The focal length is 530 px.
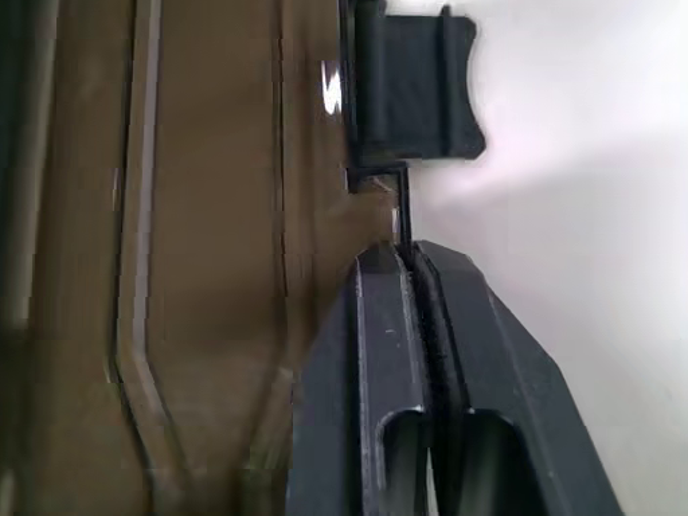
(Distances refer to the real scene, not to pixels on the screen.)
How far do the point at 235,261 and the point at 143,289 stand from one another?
1.8cm

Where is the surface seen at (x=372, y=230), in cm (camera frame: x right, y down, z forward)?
(0.5, -0.5, 10.1)

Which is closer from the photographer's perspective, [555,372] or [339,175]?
[555,372]

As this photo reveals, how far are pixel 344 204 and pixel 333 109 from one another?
0.81 inches

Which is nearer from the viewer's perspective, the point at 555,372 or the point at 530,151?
the point at 555,372

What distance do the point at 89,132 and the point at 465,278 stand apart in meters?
0.081

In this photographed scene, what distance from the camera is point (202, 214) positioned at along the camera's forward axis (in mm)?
102

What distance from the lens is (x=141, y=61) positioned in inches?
4.35

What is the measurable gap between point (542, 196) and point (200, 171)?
0.228 ft

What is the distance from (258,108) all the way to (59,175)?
1.66 inches

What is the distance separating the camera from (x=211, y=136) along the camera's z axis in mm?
106

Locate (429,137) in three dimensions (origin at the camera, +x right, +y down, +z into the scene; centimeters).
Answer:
(1.6, -2.3, 10.1)

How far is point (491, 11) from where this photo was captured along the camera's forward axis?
4.70 inches

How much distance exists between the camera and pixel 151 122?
0.351 ft

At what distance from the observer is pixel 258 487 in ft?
0.281

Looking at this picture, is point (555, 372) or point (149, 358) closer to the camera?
point (555, 372)

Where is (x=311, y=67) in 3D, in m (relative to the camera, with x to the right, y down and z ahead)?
(-0.007, -0.040, 0.109)

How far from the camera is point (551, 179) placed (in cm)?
11.0

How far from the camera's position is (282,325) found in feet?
0.315

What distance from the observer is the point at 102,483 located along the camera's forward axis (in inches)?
3.41
